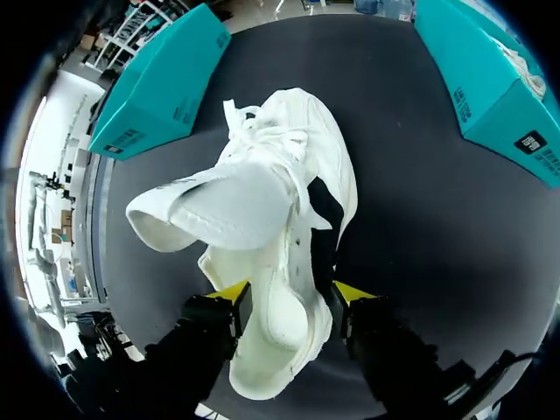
Q: what is distance of the spot at pixel (x=402, y=143) to the camera
A: 17.1 centimeters.
Q: Based on this photo, what's the distance between the spot at pixel (x=410, y=138) and the spot at pixel (x=402, y=143)?
A: 1.4 centimeters.
Q: How far into the scene is the spot at pixel (x=410, y=138), counting from the camera?
A: 16.8 centimeters.
Q: Does the spot at pixel (x=422, y=325) lie farther from the camera than the spot at pixel (x=339, y=367)?
A: No.
Q: what depth is the spot at pixel (x=365, y=217) at
A: 18.1 centimeters.
Q: Tell me which of the spot at pixel (x=404, y=176) and the spot at pixel (x=209, y=116) sits nearer to the lens.
A: The spot at pixel (x=404, y=176).
Q: dist the spot at pixel (x=422, y=325) to the spot at pixel (x=404, y=176)?
A: 18.0 centimeters.
